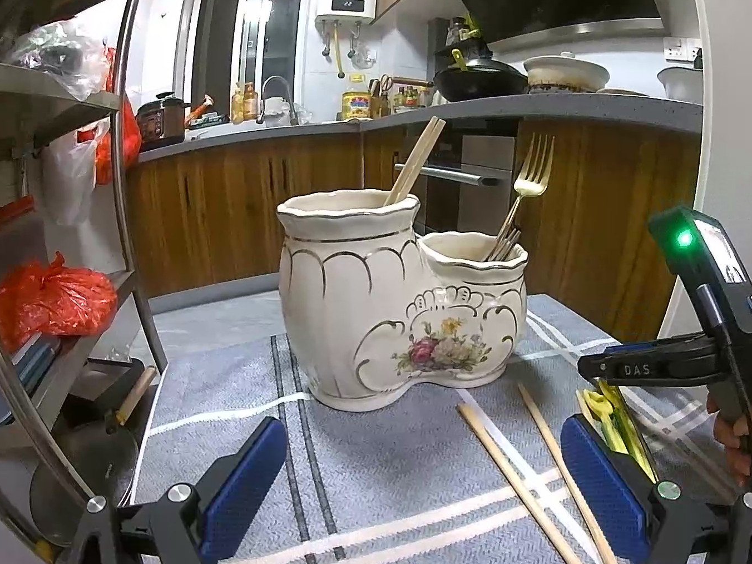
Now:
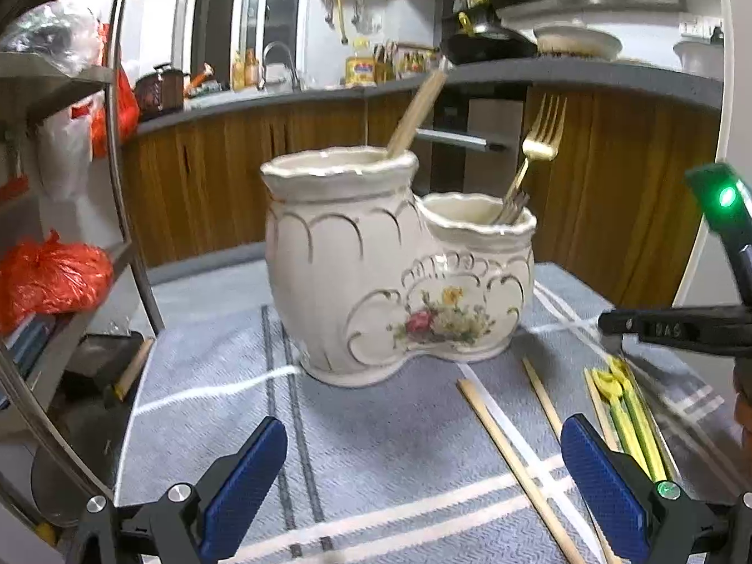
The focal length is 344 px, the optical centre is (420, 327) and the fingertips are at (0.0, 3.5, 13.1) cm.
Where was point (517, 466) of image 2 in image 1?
[515, 480]
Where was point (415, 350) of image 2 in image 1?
[417, 377]
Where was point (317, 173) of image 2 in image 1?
[329, 213]
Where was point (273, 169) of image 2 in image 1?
[287, 209]
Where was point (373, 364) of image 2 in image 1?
[379, 390]
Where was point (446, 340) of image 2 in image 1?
[446, 368]
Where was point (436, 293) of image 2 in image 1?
[436, 324]
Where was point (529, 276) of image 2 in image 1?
[522, 306]
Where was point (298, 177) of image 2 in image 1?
[311, 217]
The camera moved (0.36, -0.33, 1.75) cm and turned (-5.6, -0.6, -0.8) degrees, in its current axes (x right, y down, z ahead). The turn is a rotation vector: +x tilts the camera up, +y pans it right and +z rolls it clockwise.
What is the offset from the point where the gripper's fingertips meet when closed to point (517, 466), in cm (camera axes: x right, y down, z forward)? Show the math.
In image 1: (515, 480)
Lens distortion: too large to triangulate
Depth by eye ≈ 16.5 cm
Right of the camera ≈ 5.1 cm
Down from the camera ≈ 7.3 cm
From the fingertips = (right, down, depth) - fingertips = (5.1, 7.3, 16.5) - (0.0, 3.5, 13.1) = (5.1, 3.8, 3.4) cm
Would closing now pinch that exact spot? no
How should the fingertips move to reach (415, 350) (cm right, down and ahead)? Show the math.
In image 1: (417, 377)
Lens distortion: small
Corrected for the turn = (417, 377) rotated by (5.6, 0.6, 0.8) degrees = (420, 343)
Shift in y = 343 - 350 = -7 px, too small to triangulate
Depth by eye ≈ 22.7 cm
Right of the camera = (x - centre x) * depth / focal length = (415 - 420) * 22.7 / 344 = -0.3 cm
Down from the camera = (y - centre y) * depth / focal length = (350 - 327) * 22.7 / 344 = 1.5 cm
From the fingertips = (right, down, depth) - fingertips = (-0.3, 1.5, 22.7) - (0.0, 3.5, 13.1) = (-0.3, -2.0, 9.6) cm
Would closing now pinch that exact spot? no
